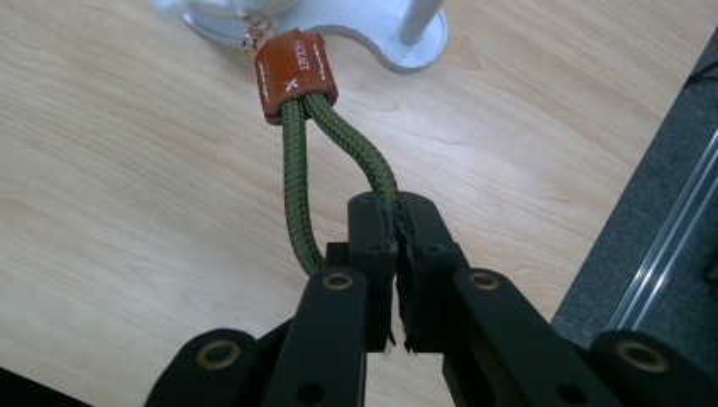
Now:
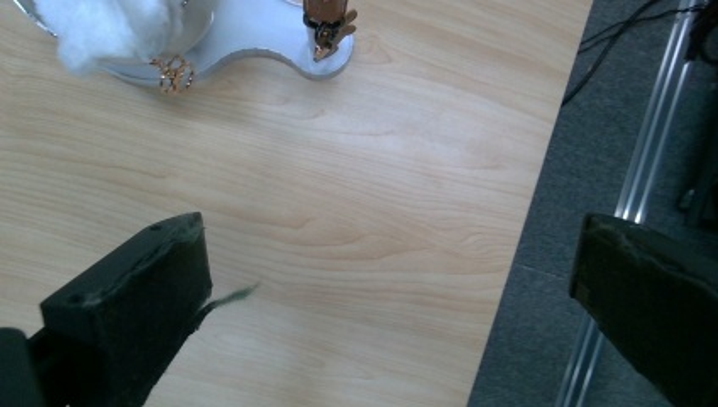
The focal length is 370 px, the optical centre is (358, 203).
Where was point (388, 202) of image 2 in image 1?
[445, 215]
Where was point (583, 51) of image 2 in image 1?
hidden
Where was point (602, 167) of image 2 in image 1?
[634, 219]
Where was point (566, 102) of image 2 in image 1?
hidden
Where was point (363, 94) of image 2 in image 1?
[442, 96]
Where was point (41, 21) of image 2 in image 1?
out of view
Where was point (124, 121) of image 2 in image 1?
[189, 75]
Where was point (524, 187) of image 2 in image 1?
[589, 228]
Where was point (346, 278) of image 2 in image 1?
hidden
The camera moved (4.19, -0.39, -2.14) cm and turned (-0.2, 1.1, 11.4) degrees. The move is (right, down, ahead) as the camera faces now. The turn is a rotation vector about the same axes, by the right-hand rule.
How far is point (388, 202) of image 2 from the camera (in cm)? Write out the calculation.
Match in image 1: (445, 215)
Lens distortion: small
With the camera's turn undone = (445, 215) rotated by (0.2, -1.1, -11.4) degrees = (438, 197)
Disparity in x = 438 - 388 = 50 px
Pixels from centre = 438 - 358 = 80 px
Depth = (focal length * move right - pixels from centre * move ahead) / disparity = (370 * 4.19 - 80 * (-2.14)) / 50 = (1550.3 - (-171.2)) / 50 = 1721.5 / 50 = 34.4 cm
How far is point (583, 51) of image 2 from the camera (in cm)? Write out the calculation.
Match in image 1: hidden, so can't triangulate
Depth ≈ 100.5 cm
